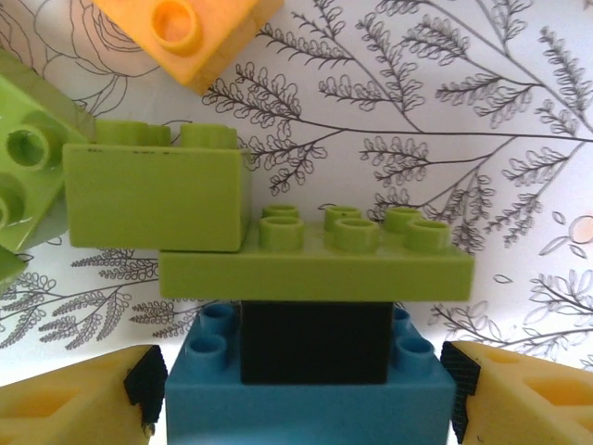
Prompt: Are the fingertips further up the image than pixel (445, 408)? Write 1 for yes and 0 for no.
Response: 1

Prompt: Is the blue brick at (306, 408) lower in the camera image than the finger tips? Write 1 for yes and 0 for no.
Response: 1

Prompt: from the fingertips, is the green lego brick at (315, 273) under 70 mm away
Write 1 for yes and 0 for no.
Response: 1

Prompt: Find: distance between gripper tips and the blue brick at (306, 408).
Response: approximately 2.1 cm

